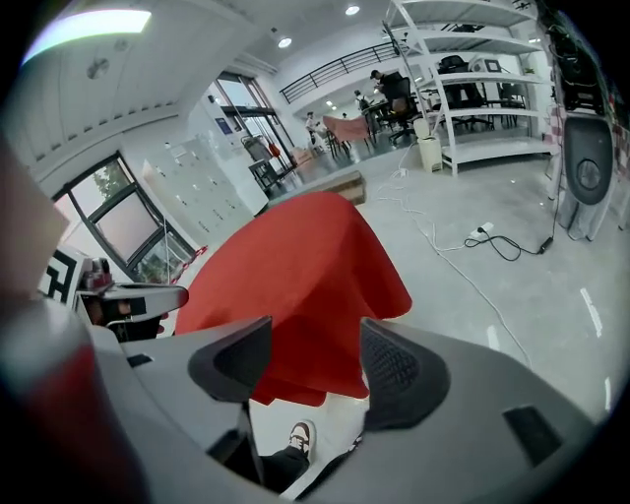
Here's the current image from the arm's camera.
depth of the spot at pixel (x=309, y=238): 0.23 meters
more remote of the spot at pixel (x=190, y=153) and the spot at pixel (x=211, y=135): The spot at pixel (x=211, y=135)
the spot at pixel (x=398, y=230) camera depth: 1.05 meters
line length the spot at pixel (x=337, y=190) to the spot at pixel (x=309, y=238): 1.85 meters
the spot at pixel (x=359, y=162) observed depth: 1.86 meters
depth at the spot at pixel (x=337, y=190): 1.89 meters
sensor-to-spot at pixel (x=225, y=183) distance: 1.94 meters
